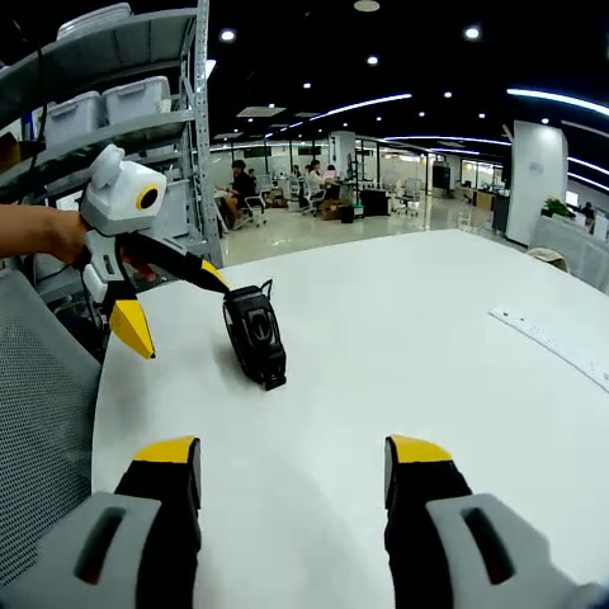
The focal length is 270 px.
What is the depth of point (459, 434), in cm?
19.5
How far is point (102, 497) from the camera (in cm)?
4.9
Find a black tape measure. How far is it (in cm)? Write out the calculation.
Location: (249, 316)
Endpoints: (246, 287), (263, 383)
Apparent size = √((263 - 246)² + (383 - 287)²) = 97 px
True size ≈ 10.1 cm
Depth = focal length × true size / apparent size = 270 × 10.1 / 97 = 28.1 cm
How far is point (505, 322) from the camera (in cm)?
34.2
